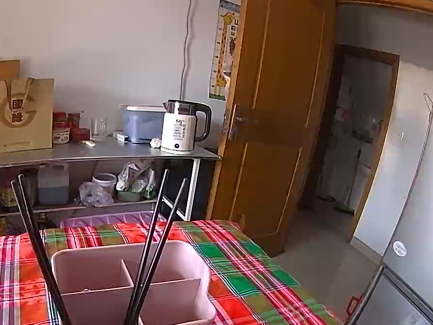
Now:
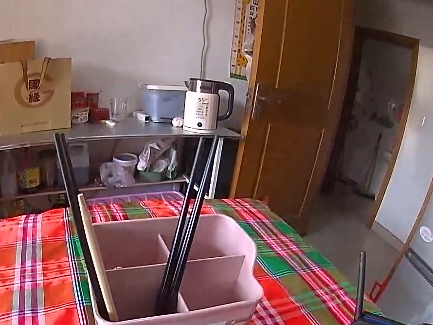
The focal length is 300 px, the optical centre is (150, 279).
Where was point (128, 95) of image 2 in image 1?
[109, 116]
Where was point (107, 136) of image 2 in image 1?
[87, 157]
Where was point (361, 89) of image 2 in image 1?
[341, 106]
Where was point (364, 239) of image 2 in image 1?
[343, 254]
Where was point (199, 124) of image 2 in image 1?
[176, 146]
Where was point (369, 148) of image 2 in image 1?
[348, 164]
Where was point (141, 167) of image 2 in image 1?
[119, 187]
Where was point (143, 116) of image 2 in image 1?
[123, 137]
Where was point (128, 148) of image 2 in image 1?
[107, 168]
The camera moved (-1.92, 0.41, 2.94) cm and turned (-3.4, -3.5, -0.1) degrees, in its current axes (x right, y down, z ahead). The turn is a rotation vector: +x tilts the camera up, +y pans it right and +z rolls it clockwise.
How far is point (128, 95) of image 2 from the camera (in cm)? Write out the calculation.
Match in image 1: (109, 116)
Lens distortion: too large to triangulate
Depth: about 133.1 cm
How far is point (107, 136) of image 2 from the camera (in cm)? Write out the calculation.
Match in image 1: (87, 157)
Lens distortion: too large to triangulate
Depth: about 102.9 cm
